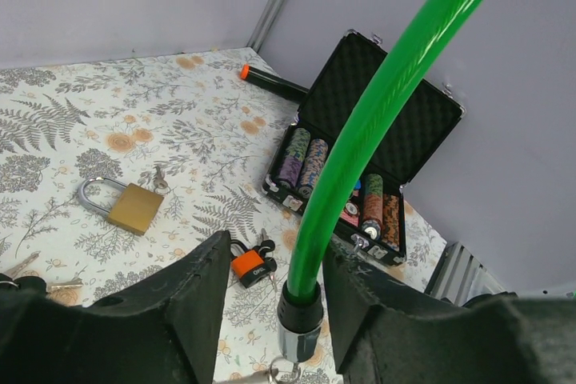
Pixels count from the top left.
Depth-wise, along the approach, the silver key at x=158, y=180 lies in front of the fingers by 27 cm.
Depth-wise, along the approach, the brass padlock at x=132, y=212 lies in front of the fingers by 19 cm.
In this image, the silver key at x=158, y=180 sits on the gripper's left.
The off-center distance of the brass padlock at x=132, y=212 from the gripper centerline is 19 cm left.
